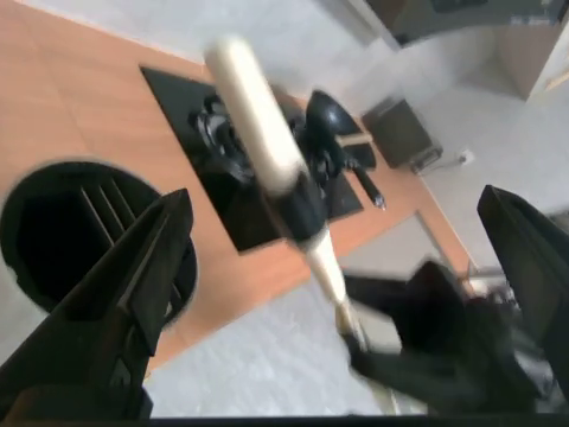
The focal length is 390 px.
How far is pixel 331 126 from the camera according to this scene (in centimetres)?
108.8

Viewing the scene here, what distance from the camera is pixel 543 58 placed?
131.1 cm

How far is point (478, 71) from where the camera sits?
187.3 centimetres

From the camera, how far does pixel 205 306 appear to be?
55.8cm

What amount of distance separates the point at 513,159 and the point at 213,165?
1.719m

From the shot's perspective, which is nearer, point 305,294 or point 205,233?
point 205,233

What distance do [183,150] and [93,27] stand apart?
0.265 metres

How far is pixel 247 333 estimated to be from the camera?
170.0cm

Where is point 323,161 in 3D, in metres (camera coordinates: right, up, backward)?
(0.108, 0.145, -1.069)

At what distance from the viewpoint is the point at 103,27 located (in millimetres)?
727

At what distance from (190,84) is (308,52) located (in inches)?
18.03

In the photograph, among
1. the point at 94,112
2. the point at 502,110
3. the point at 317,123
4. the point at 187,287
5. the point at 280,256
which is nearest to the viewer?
the point at 187,287

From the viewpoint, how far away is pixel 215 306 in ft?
1.879

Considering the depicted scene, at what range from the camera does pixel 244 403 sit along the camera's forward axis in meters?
1.543

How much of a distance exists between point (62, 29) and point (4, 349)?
580 mm

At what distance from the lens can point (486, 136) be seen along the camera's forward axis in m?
1.906

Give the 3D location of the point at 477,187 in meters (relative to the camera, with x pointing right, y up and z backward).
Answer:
(1.004, 0.134, -1.931)

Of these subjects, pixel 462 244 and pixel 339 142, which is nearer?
pixel 339 142

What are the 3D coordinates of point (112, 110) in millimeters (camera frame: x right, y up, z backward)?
(-274, 163, -624)

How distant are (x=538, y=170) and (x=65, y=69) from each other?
2.024 metres

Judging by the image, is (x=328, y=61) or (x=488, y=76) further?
(x=488, y=76)

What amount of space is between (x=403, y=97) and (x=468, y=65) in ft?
1.190

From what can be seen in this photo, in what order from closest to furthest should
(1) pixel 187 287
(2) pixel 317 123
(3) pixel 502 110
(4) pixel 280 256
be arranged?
(1) pixel 187 287 → (4) pixel 280 256 → (2) pixel 317 123 → (3) pixel 502 110
